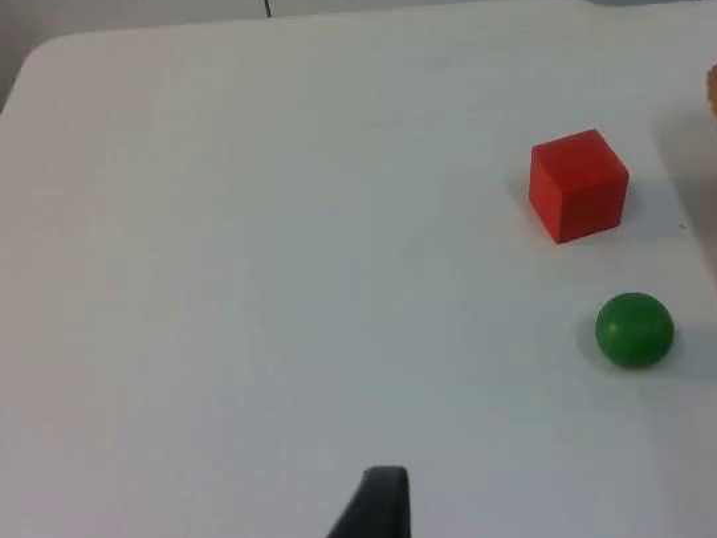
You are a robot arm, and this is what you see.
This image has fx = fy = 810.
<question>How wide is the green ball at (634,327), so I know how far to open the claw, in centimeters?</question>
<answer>approximately 4.3 cm</answer>
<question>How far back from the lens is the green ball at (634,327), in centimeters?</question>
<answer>approximately 45.4 cm</answer>
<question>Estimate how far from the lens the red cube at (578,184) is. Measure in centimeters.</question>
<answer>approximately 51.3 cm</answer>
